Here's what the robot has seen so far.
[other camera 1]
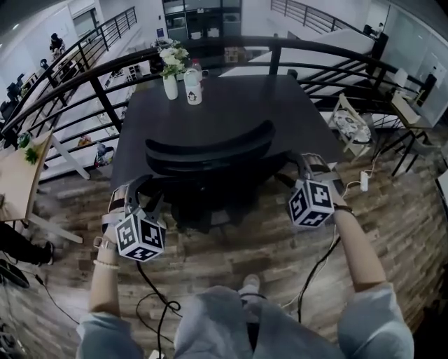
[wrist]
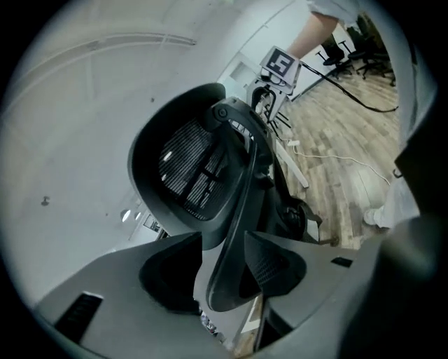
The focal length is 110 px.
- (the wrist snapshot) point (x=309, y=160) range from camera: 110 cm.
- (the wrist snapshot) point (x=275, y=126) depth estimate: 231 cm.
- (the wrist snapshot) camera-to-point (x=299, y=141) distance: 143 cm.
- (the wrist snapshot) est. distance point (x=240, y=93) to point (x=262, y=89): 492 cm.
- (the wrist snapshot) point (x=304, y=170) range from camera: 110 cm.
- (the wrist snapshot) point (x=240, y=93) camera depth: 373 cm.
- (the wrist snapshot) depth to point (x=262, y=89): 23 cm.
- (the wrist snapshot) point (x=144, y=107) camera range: 232 cm.
